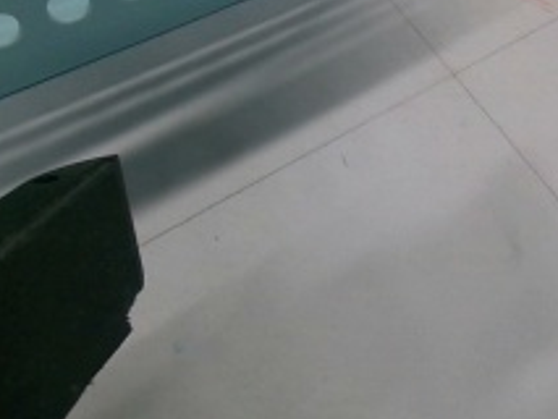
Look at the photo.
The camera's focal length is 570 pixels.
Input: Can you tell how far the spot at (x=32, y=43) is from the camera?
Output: 138 millimetres
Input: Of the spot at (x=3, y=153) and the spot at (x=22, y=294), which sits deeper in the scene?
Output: the spot at (x=3, y=153)
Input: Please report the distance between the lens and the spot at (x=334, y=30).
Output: 162 millimetres
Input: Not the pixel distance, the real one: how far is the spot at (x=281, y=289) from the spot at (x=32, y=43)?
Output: 78 millimetres
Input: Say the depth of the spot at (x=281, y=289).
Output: 131 millimetres
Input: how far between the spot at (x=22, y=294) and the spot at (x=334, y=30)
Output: 120 millimetres
